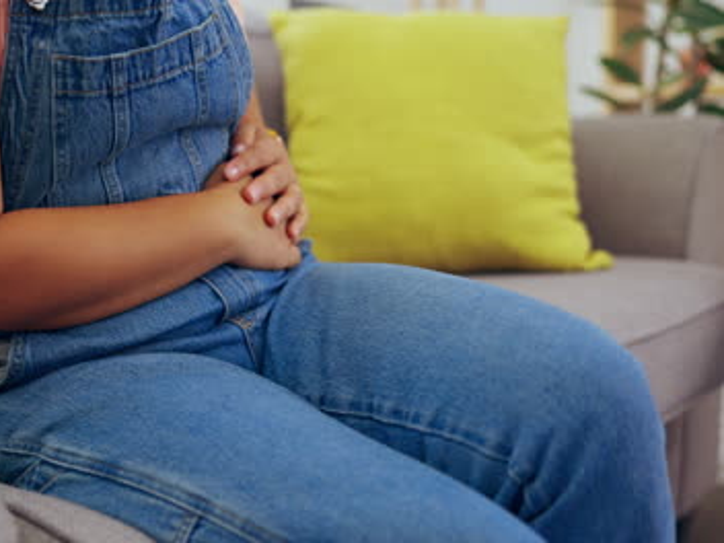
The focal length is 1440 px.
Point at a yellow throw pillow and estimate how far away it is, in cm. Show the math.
Position in the image: (437, 140)
Endpoints: (276, 38), (609, 256)
Size in pixels = sqrt((609 - 276)^2 + (256 - 38)^2) = 398 px
True size: about 54.0 cm
Depth = focal length * true size / size in pixels = 1440 * 54.0 / 398 = 195.4 cm
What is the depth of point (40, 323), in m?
1.12
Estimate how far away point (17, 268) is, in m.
1.09
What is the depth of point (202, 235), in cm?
117.0
